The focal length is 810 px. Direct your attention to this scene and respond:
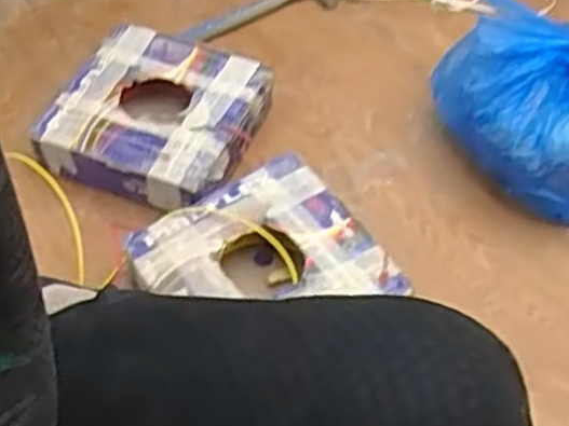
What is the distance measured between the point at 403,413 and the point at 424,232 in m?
0.705

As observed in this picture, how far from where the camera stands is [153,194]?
108.9cm

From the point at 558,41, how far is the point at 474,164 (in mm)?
197

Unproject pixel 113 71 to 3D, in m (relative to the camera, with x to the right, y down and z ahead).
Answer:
(-0.246, -0.204, 1.160)

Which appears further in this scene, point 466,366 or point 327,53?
point 327,53

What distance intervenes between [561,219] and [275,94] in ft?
1.480

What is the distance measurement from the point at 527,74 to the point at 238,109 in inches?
15.22

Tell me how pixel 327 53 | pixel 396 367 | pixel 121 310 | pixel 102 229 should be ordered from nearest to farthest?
pixel 396 367, pixel 121 310, pixel 102 229, pixel 327 53

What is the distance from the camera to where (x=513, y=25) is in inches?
41.91

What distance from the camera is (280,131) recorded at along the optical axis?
3.923 ft

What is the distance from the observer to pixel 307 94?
1244 millimetres

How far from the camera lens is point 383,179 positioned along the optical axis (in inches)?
45.24

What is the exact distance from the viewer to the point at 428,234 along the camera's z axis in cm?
109.7

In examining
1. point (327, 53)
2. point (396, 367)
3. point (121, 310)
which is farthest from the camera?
point (327, 53)

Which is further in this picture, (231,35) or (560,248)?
(231,35)

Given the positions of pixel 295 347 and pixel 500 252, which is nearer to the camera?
pixel 295 347

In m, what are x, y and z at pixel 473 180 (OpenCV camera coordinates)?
(0.265, -0.046, 1.143)

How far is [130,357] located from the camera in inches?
18.17

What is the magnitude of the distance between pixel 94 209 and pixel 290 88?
0.368 meters

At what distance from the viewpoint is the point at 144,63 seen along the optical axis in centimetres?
119.7

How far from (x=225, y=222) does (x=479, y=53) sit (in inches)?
16.03

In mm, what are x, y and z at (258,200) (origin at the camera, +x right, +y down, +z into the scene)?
(-33, -17, 1035)

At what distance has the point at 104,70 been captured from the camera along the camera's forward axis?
1.175 metres
